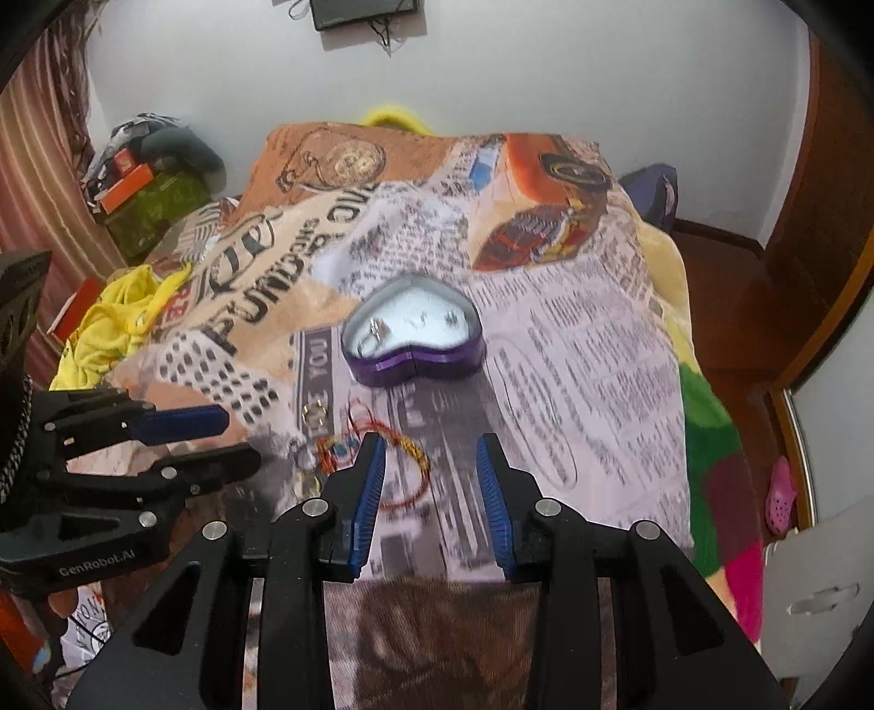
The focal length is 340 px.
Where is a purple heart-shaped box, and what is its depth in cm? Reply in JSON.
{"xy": [417, 326], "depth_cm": 25.4}
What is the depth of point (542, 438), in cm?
19.5
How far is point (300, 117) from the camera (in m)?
1.113
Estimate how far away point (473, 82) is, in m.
0.962
